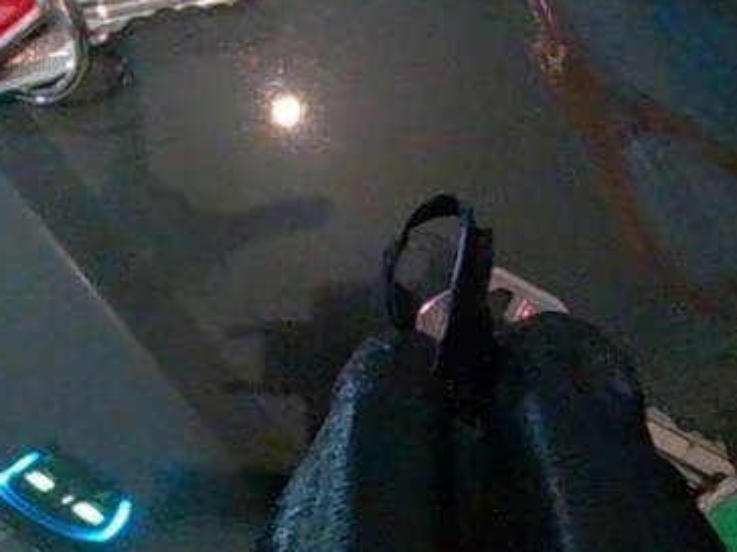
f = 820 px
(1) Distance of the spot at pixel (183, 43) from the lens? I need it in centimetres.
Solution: It's about 12.1 cm away.
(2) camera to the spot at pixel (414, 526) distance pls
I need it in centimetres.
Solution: Around 6.3 cm.
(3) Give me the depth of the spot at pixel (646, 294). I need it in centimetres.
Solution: 11.7 cm from the camera.
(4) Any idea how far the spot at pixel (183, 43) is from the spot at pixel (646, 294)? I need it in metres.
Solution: Approximately 0.078 m.
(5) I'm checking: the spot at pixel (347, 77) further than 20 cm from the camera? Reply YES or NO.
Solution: NO.
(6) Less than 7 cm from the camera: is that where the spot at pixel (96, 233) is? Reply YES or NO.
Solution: NO.
